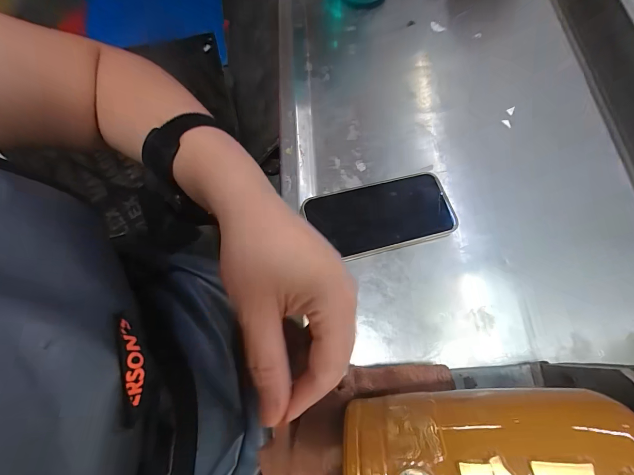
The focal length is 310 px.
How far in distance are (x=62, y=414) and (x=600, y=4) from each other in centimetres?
76.8

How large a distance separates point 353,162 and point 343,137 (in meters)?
0.04

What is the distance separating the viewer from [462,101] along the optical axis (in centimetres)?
41.2

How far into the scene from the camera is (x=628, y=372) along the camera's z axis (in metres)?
0.21

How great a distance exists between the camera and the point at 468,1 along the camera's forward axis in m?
0.48

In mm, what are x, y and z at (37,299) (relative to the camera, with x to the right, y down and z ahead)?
(-135, 30, 151)

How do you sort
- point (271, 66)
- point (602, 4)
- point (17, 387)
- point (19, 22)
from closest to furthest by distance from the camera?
1. point (17, 387)
2. point (19, 22)
3. point (602, 4)
4. point (271, 66)

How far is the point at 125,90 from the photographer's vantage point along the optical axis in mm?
258

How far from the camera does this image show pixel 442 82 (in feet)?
1.37

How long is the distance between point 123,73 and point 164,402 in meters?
0.27

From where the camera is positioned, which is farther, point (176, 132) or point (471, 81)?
point (471, 81)

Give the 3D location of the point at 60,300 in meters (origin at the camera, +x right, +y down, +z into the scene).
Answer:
(-0.130, 0.032, 0.159)

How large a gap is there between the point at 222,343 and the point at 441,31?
51.6cm

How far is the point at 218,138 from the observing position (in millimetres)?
220

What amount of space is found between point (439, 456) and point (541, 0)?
62.4cm

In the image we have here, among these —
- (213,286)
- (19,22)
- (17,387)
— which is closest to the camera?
(17,387)

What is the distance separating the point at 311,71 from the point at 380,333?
0.34 metres

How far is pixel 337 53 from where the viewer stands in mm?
436

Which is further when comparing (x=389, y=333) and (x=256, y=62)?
(x=256, y=62)

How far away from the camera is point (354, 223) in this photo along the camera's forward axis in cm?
33.3

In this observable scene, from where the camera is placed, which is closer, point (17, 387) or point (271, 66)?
point (17, 387)

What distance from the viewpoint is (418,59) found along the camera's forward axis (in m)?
0.43

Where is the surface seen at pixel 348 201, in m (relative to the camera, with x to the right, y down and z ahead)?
(0.034, -0.039, 0.338)
